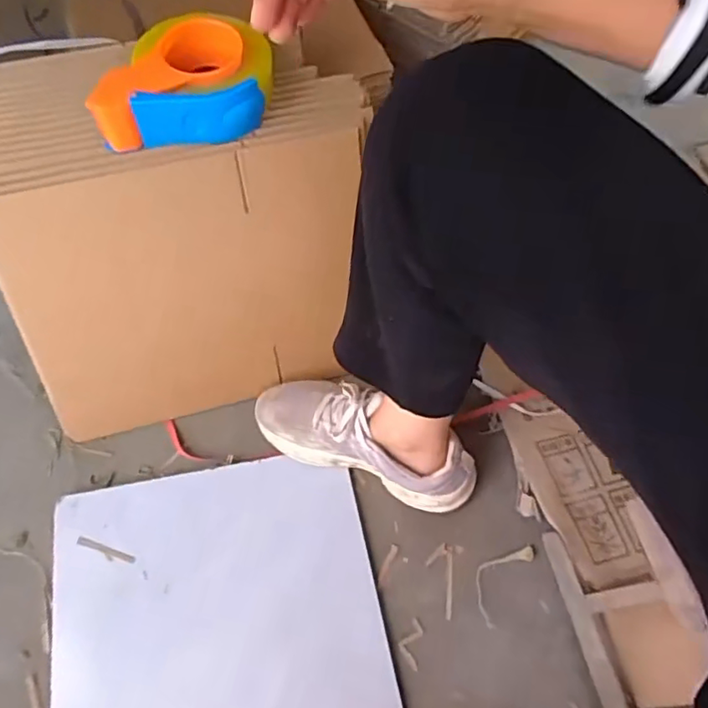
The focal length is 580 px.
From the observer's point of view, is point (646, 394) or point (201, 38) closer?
point (646, 394)

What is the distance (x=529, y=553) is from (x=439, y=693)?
6.56 inches

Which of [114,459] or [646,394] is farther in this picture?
[114,459]

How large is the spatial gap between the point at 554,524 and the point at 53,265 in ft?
1.959

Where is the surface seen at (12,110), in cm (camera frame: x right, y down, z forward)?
(-34.5, -24.7, 54.7)

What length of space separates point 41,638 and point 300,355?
15.49 inches

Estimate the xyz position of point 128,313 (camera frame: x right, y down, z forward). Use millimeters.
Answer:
(-250, -45, 622)

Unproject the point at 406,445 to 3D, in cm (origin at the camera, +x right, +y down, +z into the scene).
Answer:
(5.2, 9.2, 60.1)

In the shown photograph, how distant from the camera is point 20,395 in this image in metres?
0.698

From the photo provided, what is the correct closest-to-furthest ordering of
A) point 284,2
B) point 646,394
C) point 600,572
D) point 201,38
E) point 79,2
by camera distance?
point 284,2 < point 646,394 < point 201,38 < point 600,572 < point 79,2

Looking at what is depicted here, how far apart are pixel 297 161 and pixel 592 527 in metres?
0.500

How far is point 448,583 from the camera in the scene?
63.8cm

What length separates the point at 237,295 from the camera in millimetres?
641

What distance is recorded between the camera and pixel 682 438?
368 mm

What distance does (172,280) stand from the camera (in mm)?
619

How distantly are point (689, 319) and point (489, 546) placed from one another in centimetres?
37.4

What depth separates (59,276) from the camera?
0.578 m

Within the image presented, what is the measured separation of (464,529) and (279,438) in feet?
0.748

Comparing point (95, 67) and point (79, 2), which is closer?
point (95, 67)

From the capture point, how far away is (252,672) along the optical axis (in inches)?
22.91

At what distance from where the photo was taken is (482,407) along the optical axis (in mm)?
718

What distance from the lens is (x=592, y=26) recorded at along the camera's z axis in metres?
0.296

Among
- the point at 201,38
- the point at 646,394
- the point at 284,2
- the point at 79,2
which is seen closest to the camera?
the point at 284,2
